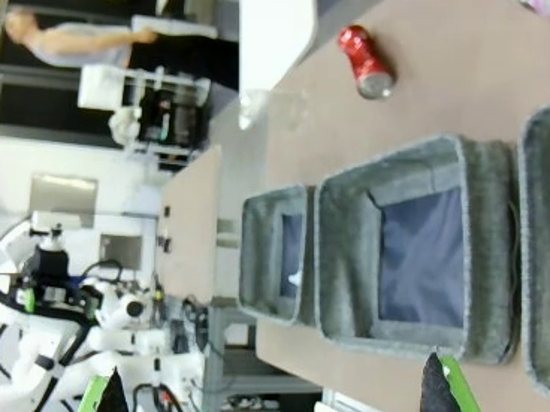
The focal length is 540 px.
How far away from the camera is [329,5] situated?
260.0cm

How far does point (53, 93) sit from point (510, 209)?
6.034 m

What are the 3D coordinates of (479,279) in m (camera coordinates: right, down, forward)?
(0.186, 0.065, 0.471)

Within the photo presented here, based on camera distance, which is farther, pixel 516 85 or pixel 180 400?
pixel 180 400

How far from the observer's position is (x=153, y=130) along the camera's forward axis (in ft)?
17.599

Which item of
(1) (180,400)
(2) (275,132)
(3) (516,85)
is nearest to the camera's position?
(3) (516,85)

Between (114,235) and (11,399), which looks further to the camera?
(114,235)

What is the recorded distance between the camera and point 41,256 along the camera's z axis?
82.4 cm

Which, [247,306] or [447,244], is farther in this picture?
[247,306]

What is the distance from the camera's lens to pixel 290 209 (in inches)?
40.57

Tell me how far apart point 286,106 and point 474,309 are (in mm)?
682

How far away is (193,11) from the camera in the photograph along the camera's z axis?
565.0 centimetres

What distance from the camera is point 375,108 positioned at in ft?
2.604

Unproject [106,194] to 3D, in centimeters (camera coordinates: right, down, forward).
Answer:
(-188.7, -13.8, 596.6)

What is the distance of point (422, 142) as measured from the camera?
21.23 inches

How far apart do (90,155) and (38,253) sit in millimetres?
5395

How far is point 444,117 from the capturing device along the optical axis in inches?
25.16

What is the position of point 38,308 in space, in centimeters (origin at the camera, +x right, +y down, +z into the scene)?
(-38.1, 16.2, 81.3)

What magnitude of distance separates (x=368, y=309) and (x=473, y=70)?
33.9 cm

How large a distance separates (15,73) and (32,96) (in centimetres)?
32.6

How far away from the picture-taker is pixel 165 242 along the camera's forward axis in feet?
8.828

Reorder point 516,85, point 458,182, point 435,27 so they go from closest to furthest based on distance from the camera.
point 516,85 → point 458,182 → point 435,27

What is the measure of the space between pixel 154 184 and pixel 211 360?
14.629 feet
